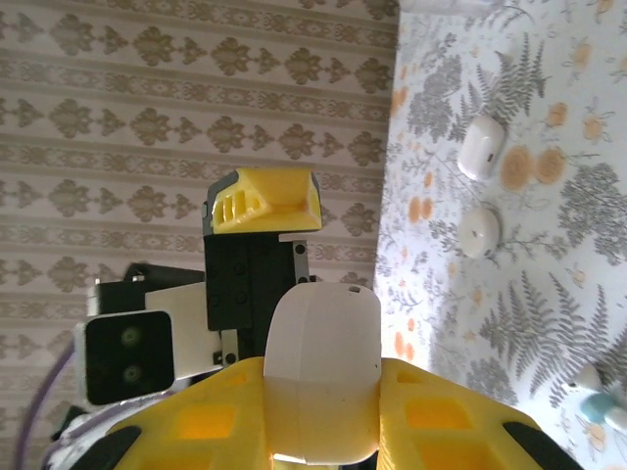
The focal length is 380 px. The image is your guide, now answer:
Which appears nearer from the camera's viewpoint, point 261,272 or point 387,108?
point 261,272

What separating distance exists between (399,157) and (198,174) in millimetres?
370

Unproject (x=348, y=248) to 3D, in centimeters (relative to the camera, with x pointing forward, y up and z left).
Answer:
(78.0, -2.7, -6.5)

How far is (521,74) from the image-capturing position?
0.339m

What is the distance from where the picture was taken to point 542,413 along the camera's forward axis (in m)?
0.290

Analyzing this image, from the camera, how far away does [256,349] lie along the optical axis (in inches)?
8.26

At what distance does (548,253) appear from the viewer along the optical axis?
29.7cm

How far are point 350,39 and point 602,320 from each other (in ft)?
2.172

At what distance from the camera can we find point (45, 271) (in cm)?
69.6

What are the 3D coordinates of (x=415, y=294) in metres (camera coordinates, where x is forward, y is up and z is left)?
(0.528, -0.082, -0.137)

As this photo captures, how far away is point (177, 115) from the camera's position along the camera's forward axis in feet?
2.302

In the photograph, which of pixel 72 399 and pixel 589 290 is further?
pixel 72 399

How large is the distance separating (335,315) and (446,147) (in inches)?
16.80

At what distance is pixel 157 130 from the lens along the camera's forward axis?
699 millimetres

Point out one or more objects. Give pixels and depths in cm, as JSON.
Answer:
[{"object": "white case", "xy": [323, 367], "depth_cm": 8.3}]

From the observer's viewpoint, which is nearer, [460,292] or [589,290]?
[589,290]

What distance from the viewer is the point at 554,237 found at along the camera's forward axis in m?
0.291

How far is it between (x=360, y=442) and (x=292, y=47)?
75.3 cm
